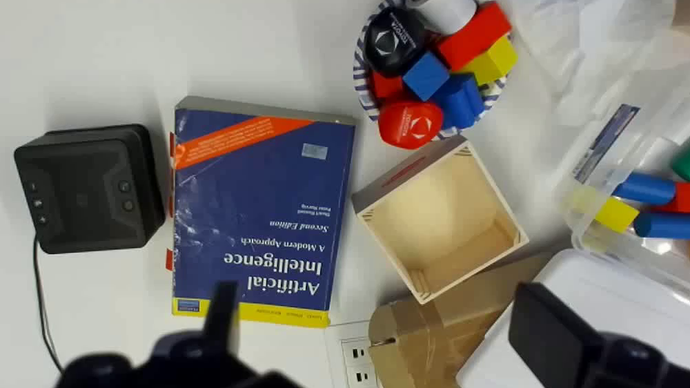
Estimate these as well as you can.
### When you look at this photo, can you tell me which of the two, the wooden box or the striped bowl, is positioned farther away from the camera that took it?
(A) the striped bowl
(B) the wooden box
(B)

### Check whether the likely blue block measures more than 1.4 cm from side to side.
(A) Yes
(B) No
(A)

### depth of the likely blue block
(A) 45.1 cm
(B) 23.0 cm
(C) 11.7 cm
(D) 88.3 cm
(A)

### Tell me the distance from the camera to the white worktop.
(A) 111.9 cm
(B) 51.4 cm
(B)

